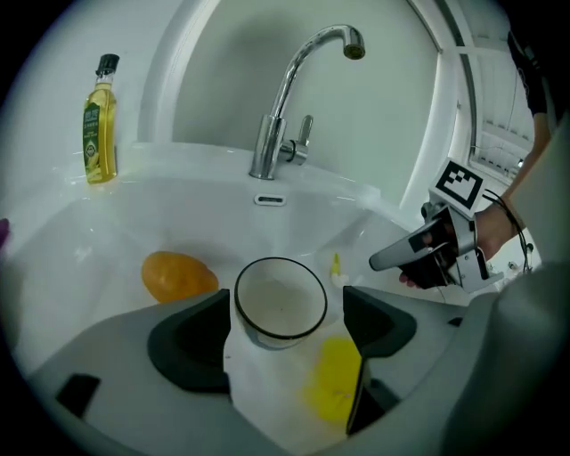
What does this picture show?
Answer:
A gripper holds a white cup with a dark rim over a white sink, with a second gripper device visible at the right.
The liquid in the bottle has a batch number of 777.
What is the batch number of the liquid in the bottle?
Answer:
The batch number of the liquid in the bottle is 777.
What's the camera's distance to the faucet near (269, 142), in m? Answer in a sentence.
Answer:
In camera coordinates, the faucet near (269, 142) has a depth of 0.199 m.
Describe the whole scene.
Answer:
A wide-angle view looks into a white sink with a chrome faucet at the back and a bottle of yellow liquid on its edge. In front, two dark gripper fingers are around a white cup with a dark rim, with an orange object to its left and something yellow below it. On the right, a person's arm reaches in with another gripper that carries a black-and-white square marker.
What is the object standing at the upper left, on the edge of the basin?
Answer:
A bottle of yellow liquid
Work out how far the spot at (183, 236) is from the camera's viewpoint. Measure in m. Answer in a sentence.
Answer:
Measured from the camera, the spot at (183, 236) is 0.154 m away.
